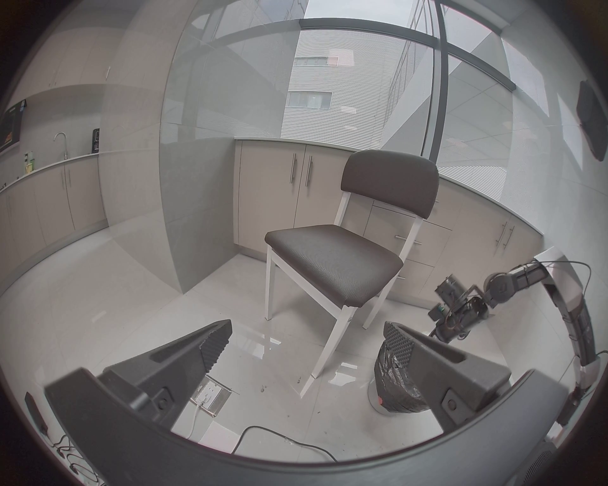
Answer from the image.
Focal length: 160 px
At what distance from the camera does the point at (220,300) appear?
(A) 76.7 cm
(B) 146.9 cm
(A) 76.7 cm
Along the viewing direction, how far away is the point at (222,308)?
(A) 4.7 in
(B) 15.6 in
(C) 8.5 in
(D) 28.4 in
(D) 28.4 in
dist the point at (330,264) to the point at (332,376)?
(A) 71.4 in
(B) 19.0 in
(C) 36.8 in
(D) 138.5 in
(B) 19.0 in
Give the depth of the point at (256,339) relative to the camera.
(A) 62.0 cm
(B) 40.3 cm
(A) 62.0 cm
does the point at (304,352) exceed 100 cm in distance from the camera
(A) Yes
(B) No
(B) No
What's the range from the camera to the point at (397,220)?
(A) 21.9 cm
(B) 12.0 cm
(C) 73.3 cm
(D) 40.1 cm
(C) 73.3 cm
